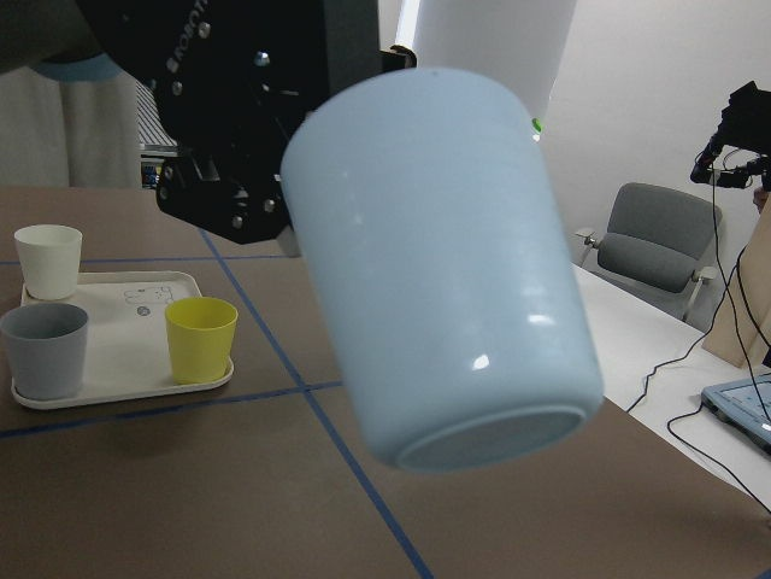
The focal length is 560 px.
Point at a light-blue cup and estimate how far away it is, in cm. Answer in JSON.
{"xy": [416, 181], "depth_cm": 13.7}
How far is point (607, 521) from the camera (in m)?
0.551
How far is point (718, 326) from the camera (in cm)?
122.6
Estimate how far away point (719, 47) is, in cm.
242.0
